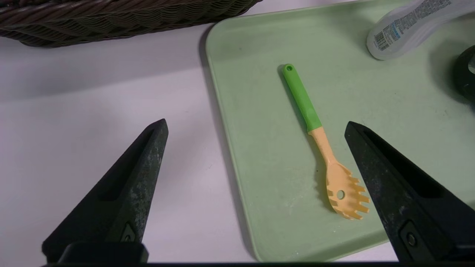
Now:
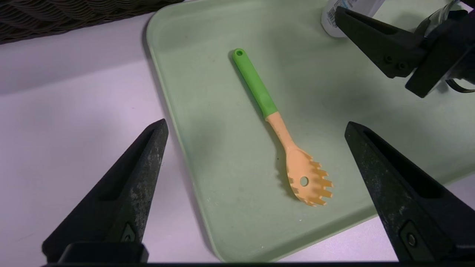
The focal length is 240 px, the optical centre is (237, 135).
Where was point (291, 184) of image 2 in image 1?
[330, 197]
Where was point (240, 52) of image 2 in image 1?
[290, 68]
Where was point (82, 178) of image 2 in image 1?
hidden
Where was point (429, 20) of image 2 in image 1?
[473, 49]
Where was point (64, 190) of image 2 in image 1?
hidden
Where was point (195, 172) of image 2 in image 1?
[240, 177]
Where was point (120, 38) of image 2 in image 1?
[179, 46]
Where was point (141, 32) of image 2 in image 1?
[199, 41]
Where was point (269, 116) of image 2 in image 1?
[313, 130]
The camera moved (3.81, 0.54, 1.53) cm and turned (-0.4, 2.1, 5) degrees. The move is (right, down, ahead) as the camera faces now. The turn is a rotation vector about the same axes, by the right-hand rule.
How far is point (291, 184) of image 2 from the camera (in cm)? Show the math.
In image 1: (330, 197)
Lens distortion: small
Without the rotation = (330, 197) rotated by (0.4, -2.1, -5) degrees = (325, 187)
Parallax in x = 325 - 291 = 34 px
Pixels from centre = 325 - 237 = 88 px
Depth = (focal length × move right - pixels from centre × move ahead) / parallax = (240 × 3.81 - 88 × 1.53) / 34 = (914.4 - 134.64) / 34 = 779.76 / 34 = 22.9 cm
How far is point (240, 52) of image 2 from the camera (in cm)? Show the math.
In image 1: (290, 68)
Lens distortion: small
Without the rotation = (290, 68) rotated by (0.4, -2.1, -5) degrees = (275, 63)
Parallax in x = 275 - 240 = 35 px
Pixels from centre = 275 - 237 = 38 px
Depth = (focal length × move right - pixels from centre × move ahead) / parallax = (240 × 3.81 - 38 × 1.53) / 35 = (914.4 - 58.14) / 35 = 856.26 / 35 = 24.5 cm
